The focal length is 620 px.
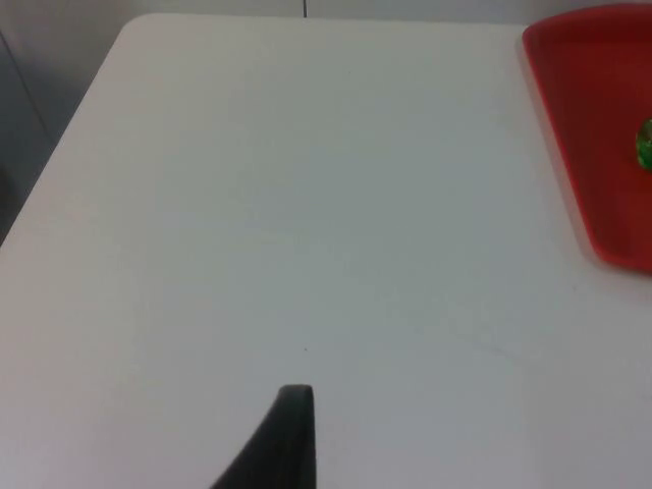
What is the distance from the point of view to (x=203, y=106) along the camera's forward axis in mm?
635

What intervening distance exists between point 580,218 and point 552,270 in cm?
6.6

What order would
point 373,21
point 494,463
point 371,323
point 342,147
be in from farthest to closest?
point 373,21 > point 342,147 > point 371,323 > point 494,463

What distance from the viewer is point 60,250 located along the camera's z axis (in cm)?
51.1

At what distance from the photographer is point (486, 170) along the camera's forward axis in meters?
0.567

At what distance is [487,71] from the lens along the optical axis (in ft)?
2.194

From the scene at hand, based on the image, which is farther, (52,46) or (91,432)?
(52,46)

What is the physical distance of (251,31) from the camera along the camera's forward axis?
0.728 metres

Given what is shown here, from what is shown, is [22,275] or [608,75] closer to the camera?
[22,275]

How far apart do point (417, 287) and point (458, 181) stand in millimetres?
128

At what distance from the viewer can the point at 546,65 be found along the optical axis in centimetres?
66.8

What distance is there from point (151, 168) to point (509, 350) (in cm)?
35.1

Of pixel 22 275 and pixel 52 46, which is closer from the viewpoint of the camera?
pixel 22 275

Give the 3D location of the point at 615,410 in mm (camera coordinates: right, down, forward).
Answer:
(188, 102, 415)

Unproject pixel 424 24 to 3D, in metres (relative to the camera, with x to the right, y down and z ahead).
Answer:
(0.110, -0.269, 0.732)

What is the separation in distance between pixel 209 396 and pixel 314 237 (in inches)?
6.30

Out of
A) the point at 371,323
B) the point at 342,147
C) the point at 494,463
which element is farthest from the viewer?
the point at 342,147

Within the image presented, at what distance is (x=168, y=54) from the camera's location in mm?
698

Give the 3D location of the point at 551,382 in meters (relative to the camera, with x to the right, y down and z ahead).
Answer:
(0.151, 0.086, 0.428)

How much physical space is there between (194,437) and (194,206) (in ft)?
0.700

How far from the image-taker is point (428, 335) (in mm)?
453

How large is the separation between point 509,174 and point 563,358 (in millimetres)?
190

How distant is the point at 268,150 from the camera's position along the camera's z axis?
59.0cm
